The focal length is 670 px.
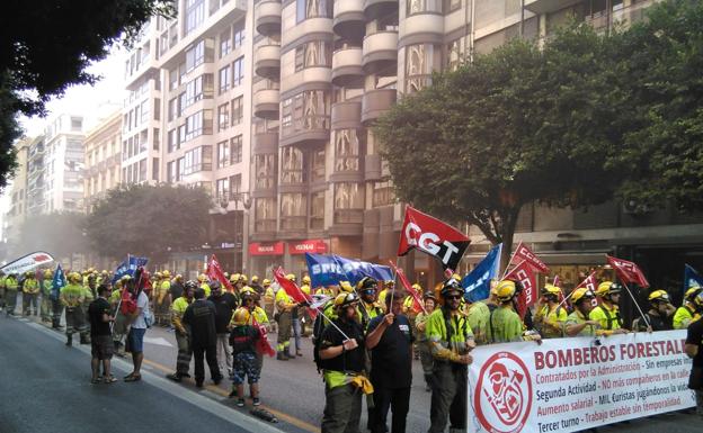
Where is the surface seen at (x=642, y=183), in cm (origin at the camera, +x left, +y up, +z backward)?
(-783, 88, -1789)

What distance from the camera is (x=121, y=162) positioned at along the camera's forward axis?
79.1 m

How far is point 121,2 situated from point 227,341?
637 centimetres

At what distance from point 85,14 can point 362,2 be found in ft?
97.2

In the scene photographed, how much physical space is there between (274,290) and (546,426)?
15.4 metres

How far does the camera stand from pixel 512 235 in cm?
2286

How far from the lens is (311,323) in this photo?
21.0m

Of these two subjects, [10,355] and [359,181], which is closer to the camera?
[10,355]

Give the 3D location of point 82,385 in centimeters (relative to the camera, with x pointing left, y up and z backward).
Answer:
(442, -278, -1095)

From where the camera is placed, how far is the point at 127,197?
52.2 metres

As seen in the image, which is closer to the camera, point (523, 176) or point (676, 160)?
point (676, 160)

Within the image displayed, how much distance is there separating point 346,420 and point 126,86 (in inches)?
3006

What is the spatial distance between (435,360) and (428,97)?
16293mm

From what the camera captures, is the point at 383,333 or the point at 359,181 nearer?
the point at 383,333

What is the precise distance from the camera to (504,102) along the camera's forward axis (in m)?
20.2

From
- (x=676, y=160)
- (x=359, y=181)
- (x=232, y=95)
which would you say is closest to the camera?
(x=676, y=160)

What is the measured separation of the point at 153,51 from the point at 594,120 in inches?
2310

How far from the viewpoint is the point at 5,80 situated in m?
8.45

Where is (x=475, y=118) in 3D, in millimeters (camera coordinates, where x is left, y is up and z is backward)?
(-3868, 3045, -20672)

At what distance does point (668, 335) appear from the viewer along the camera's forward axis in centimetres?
915

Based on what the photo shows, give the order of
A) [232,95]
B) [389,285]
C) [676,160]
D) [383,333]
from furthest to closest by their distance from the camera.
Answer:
[232,95] → [676,160] → [389,285] → [383,333]

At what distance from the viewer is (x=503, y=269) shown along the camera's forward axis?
75.0ft

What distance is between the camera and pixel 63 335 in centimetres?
1898
